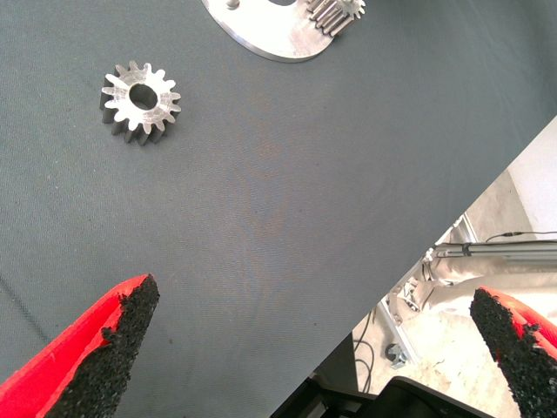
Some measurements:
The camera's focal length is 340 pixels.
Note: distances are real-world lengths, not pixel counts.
dist the spot at (150, 366) to the spot at (161, 199): 9.9cm.
the spot at (113, 139) camera depth: 20.1cm.
the spot at (92, 144) to the bright gear near (138, 101) dist: 3.7cm.
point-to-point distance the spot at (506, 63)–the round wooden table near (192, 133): Not found.
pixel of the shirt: Shirt not visible.
